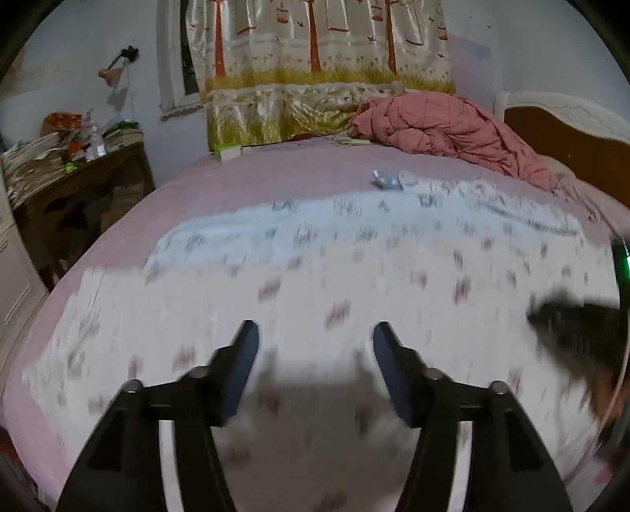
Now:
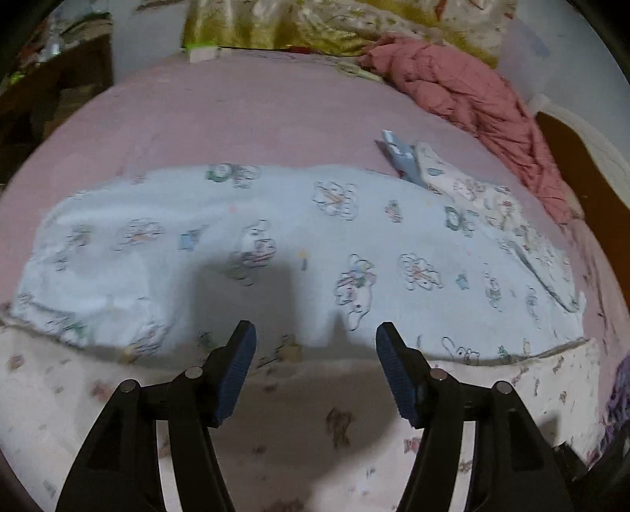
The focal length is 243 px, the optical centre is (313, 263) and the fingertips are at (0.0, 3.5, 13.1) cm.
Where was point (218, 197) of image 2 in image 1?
[277, 217]
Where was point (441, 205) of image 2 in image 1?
[415, 196]
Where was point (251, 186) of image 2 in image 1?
[296, 209]
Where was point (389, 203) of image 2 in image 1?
[380, 202]
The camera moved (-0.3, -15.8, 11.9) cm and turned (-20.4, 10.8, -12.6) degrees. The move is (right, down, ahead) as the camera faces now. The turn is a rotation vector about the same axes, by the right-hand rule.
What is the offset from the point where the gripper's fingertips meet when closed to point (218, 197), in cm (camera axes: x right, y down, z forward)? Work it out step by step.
In image 1: (277, 217)
Lens distortion: small
Without the rotation = (277, 217) rotated by (20.4, -10.8, 12.6) degrees = (243, 97)
Disparity in y = 97 − 197 = -100 px
Pixels from centre = 97 − 263 = -166 px
Depth = (focal length × move down − pixels from centre × move ahead) / disparity = (243 × (-15.8) − (-166) × 11.9) / (-100) = (-3839.4 − (-1975.4)) / (-100) = -1864 / (-100) = 18.6 cm
Right of the camera ≈ -7.9 cm
Down from the camera ≈ -5.5 cm
Offset = (right, down, depth) − fingertips = (-7.9, -5.5, 18.6) − (0.0, 3.5, 13.1) = (-7.9, -9.0, 5.5) cm
Would the fingertips close on that exact spot? no
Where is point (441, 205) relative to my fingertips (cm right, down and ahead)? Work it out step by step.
In image 1: (415, 196)
Lens distortion: large, but it mostly cancels out here
Without the rotation = (415, 196) rotated by (20.4, -10.8, 12.6) degrees = (399, 121)
Disparity in y = 121 − 205 = -84 px
Pixels from centre = 121 − 263 = -142 px
Depth = (focal length × move down − pixels from centre × move ahead) / disparity = (243 × (-15.8) − (-142) × 11.9) / (-84) = (-3839.4 − (-1689.8)) / (-84) = -2149.6 / (-84) = 25.6 cm
Right of the camera ≈ 15.3 cm
Down from the camera ≈ -7.0 cm
Offset = (right, down, depth) − fingertips = (15.3, -7.0, 25.6) − (0.0, 3.5, 13.1) = (15.3, -10.5, 12.5) cm
Would the fingertips close on that exact spot? no
